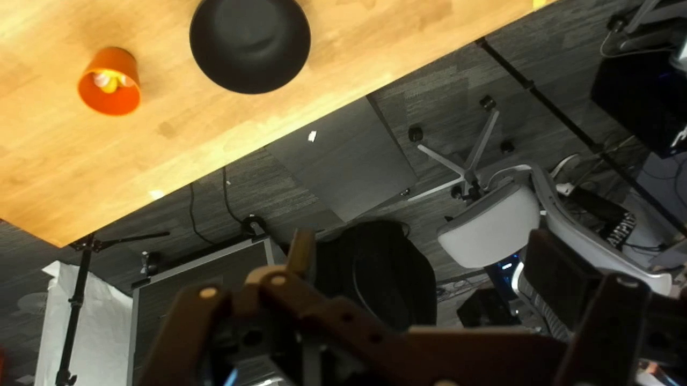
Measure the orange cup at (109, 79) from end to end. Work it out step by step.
Actual size ~ 9.7 cm
Endpoints: (109, 47), (109, 114)
Apparent size = 114 - 47 = 67 px
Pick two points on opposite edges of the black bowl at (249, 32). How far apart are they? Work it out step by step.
Actual size ~ 17.2 cm
Endpoints: (190, 46), (309, 46)
Apparent size = 309 - 190 = 119 px
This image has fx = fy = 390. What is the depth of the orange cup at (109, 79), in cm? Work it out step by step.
Depth = focal length * actual size / apparent size = 390 * 9.7 / 67 = 56.5 cm
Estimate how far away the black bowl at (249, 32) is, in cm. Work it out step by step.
Depth = focal length * actual size / apparent size = 390 * 17.2 / 119 = 56.4 cm
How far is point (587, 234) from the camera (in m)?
1.365
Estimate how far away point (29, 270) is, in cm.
190.8
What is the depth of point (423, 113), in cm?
179.1
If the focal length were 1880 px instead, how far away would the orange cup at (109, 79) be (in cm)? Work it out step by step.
Depth = focal length * actual size / apparent size = 1880 * 9.7 / 67 = 272.2 cm
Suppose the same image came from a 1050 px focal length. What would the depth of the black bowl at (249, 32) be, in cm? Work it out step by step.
Depth = focal length * actual size / apparent size = 1050 * 17.2 / 119 = 151.8 cm
